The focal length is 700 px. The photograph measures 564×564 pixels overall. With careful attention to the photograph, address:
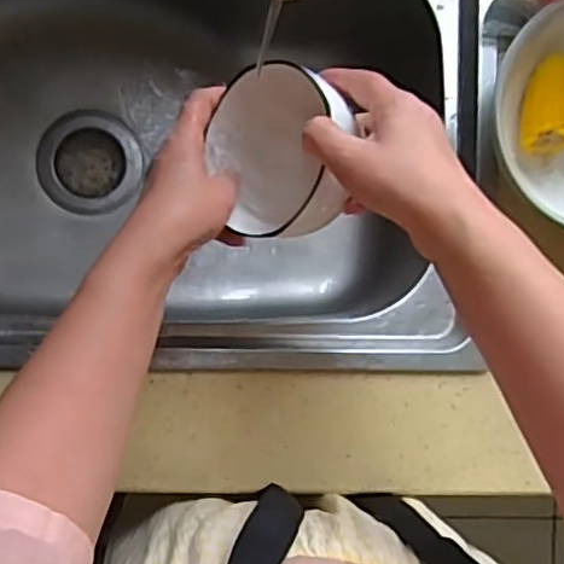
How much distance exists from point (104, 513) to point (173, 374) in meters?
0.190

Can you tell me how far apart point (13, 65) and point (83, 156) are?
0.360 feet

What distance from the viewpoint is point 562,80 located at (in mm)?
555

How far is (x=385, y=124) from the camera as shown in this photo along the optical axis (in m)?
0.409

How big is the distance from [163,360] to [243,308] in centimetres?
21.8

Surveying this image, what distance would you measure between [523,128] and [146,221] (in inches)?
12.62

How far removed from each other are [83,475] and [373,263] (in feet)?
1.457

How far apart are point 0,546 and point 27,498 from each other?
0.137 feet

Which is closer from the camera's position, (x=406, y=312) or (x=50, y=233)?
(x=406, y=312)

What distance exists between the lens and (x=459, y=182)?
38.4 cm

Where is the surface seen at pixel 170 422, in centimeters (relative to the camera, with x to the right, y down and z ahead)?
(-9.0, 11.3, 54.2)

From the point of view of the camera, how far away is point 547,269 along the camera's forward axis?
35.8cm

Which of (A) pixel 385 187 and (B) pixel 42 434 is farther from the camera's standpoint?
(A) pixel 385 187

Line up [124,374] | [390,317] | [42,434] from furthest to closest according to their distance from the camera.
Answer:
[390,317]
[124,374]
[42,434]

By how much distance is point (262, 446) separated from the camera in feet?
1.803

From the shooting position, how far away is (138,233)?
1.312 feet

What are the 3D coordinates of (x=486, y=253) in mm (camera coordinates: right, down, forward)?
(100, -13, 362)

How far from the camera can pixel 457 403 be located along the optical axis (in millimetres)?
573

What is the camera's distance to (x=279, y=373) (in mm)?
554

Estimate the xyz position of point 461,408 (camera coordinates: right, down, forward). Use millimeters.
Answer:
(144, 105, 573)

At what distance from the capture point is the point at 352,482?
55.3cm

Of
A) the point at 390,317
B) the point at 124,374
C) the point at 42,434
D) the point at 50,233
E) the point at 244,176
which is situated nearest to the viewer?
the point at 42,434
